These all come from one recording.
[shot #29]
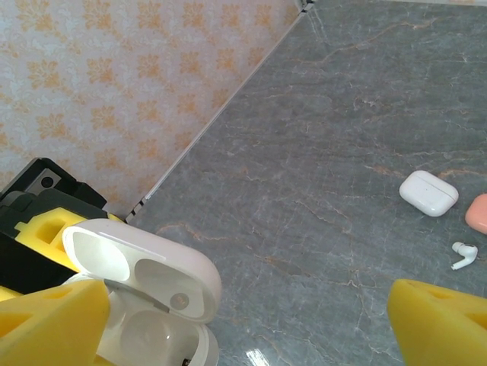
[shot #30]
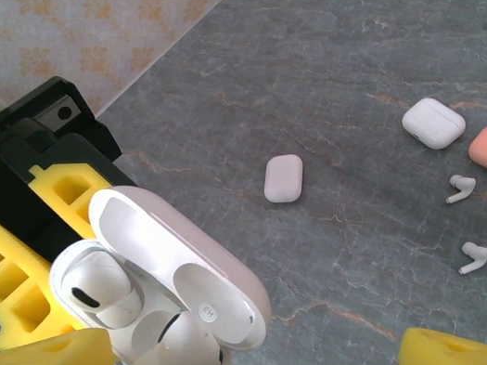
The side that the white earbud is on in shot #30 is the left.
